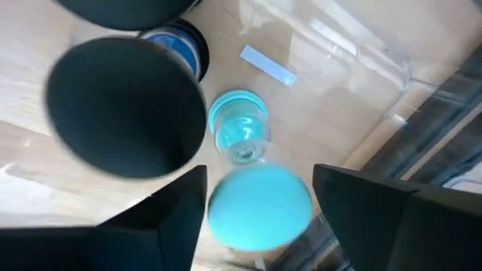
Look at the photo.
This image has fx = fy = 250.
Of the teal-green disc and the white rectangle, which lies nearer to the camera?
teal-green disc
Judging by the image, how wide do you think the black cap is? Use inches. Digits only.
1.7
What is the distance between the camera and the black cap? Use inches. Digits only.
2.7
